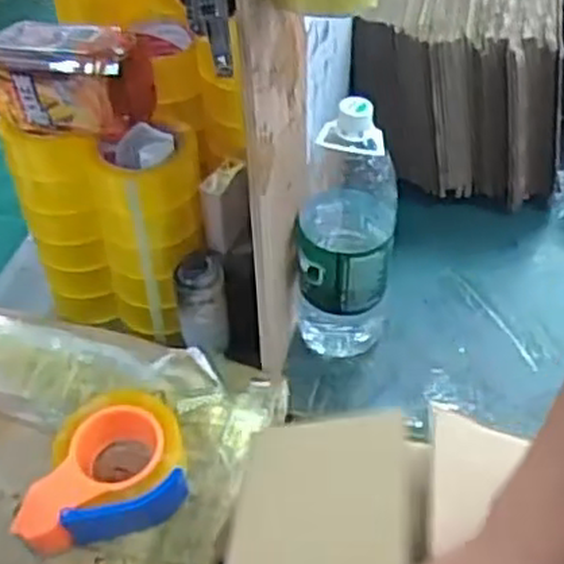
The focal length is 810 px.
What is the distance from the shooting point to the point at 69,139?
81.1 centimetres

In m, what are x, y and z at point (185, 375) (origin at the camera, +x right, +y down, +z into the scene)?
(-0.094, 0.092, 0.818)

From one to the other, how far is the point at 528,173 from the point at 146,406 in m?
0.61

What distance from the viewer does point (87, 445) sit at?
726 millimetres

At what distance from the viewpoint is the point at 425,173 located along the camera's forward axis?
108.8 cm

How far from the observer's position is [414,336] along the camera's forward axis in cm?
96.9

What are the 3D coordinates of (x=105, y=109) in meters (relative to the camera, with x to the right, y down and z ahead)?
(-0.164, -0.162, 0.765)

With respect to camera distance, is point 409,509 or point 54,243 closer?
point 409,509

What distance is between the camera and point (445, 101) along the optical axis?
101.5 cm

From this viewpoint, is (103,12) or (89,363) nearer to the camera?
(89,363)

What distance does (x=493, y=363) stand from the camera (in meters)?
0.94

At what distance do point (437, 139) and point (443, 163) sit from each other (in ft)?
0.12

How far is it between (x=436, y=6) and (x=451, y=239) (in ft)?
1.00

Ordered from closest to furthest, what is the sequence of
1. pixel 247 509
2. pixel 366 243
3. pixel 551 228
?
1. pixel 247 509
2. pixel 366 243
3. pixel 551 228

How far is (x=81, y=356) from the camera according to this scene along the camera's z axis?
2.680ft

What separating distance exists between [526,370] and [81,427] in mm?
506

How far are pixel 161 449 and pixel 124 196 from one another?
0.23 m

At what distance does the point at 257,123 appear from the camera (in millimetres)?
650

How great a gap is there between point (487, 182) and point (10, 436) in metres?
0.68

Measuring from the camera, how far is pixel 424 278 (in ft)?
3.39

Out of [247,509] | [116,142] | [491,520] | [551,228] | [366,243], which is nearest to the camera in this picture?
[491,520]

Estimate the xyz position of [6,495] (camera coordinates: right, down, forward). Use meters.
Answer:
(-0.243, 0.189, 0.755)

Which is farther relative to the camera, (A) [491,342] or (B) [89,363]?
(A) [491,342]
